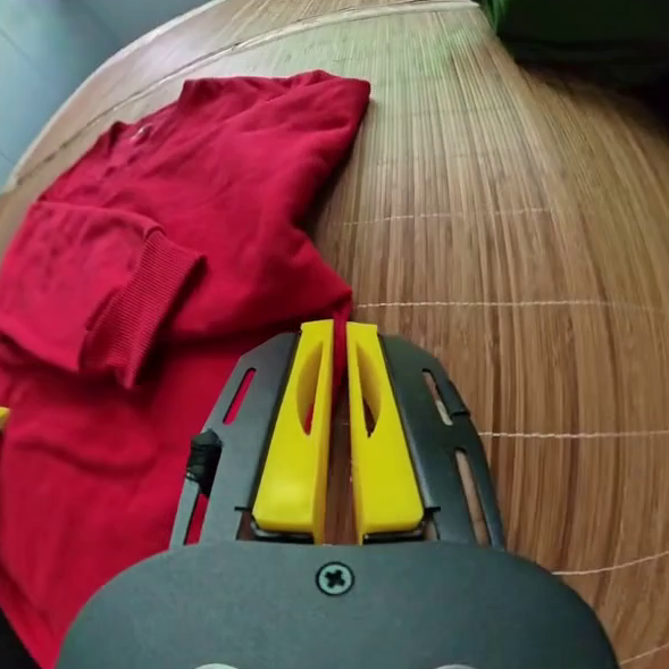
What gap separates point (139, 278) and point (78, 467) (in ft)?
0.636

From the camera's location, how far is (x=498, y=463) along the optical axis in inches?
6.12

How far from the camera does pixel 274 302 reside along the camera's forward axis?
21.1cm

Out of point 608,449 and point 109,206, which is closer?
point 608,449

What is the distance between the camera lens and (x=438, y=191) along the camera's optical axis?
227 millimetres

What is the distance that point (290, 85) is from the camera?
314 mm

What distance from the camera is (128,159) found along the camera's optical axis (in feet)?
1.292

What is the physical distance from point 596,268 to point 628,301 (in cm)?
3.2

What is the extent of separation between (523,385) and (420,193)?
0.161 m

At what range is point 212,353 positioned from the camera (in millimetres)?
229

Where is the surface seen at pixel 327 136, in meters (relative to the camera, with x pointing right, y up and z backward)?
(-0.007, 0.174, -0.250)

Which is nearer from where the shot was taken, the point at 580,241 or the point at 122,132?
the point at 580,241

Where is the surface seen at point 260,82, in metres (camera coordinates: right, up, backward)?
(-0.098, 0.327, -0.332)

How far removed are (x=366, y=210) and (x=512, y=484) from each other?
0.713 feet

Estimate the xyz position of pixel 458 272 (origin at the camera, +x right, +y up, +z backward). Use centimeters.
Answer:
(8.3, 4.3, -20.2)

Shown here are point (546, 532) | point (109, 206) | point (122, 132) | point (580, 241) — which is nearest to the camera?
point (546, 532)

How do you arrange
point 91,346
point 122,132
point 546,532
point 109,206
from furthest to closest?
point 122,132, point 109,206, point 91,346, point 546,532

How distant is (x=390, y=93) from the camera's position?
0.283 m

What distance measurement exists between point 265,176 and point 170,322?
0.136 m

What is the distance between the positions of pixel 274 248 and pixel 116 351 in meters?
0.169

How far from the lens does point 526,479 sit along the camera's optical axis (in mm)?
148

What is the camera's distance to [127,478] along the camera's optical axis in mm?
217

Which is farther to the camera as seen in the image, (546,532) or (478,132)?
(478,132)
